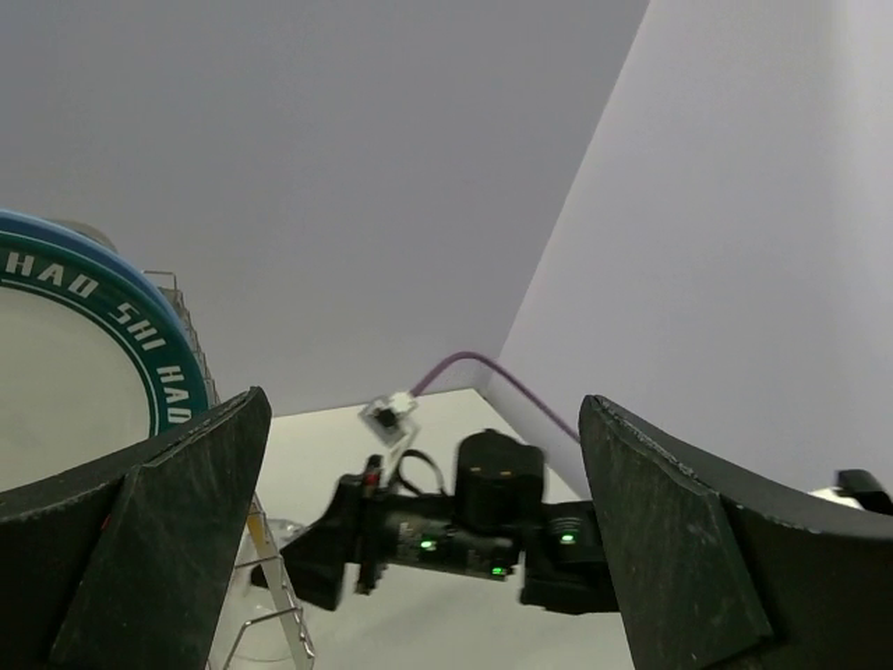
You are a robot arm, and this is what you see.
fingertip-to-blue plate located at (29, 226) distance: 199 mm
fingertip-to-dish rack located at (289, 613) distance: 186 mm
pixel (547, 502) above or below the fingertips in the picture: below
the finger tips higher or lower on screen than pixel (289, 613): higher
